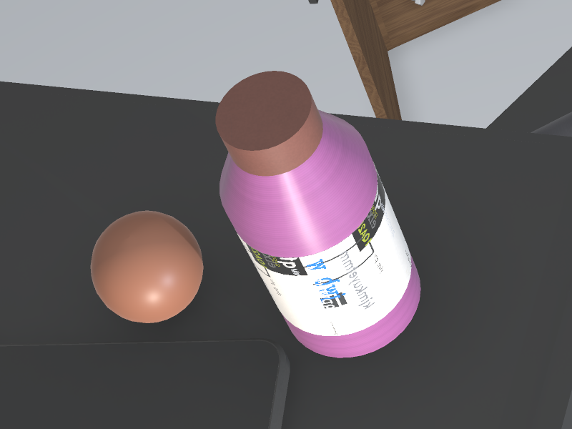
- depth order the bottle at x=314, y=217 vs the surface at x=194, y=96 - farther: the surface at x=194, y=96
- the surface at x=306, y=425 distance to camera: 54 cm
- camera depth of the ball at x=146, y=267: 55 cm
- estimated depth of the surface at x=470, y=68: 243 cm
